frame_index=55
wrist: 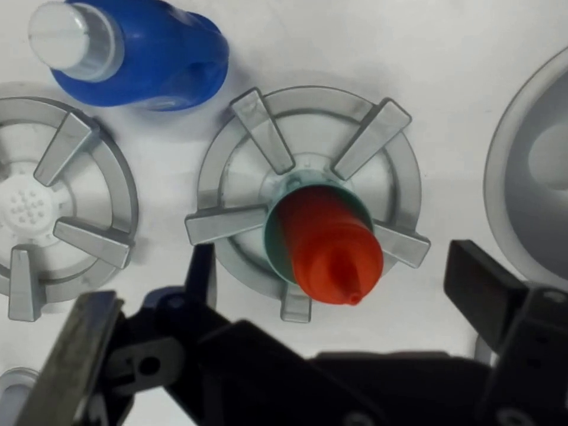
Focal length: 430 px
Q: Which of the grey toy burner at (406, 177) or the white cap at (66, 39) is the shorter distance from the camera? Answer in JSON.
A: {"answer": "white cap"}
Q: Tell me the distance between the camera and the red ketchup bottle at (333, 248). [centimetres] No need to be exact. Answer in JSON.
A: {"answer_cm": 15}
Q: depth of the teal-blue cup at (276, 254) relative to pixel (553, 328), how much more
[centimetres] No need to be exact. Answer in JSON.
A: {"answer_cm": 8}
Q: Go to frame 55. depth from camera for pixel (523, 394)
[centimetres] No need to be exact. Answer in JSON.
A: {"answer_cm": 8}
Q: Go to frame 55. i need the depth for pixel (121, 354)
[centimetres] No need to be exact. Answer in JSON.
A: {"answer_cm": 11}
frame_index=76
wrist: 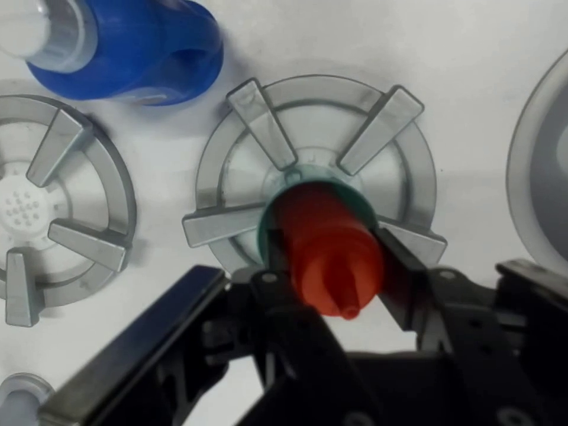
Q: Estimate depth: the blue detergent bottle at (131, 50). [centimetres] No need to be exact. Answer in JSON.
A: {"answer_cm": 15}
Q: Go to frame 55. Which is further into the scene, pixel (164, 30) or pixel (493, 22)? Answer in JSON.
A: {"answer": "pixel (493, 22)"}
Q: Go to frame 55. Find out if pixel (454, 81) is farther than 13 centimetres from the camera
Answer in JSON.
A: {"answer": true}
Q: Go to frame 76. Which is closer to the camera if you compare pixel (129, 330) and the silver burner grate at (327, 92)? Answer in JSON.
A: {"answer": "pixel (129, 330)"}
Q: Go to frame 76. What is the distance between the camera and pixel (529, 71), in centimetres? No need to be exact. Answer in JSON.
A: {"answer_cm": 23}
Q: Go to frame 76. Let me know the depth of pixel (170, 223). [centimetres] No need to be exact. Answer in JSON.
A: {"answer_cm": 26}
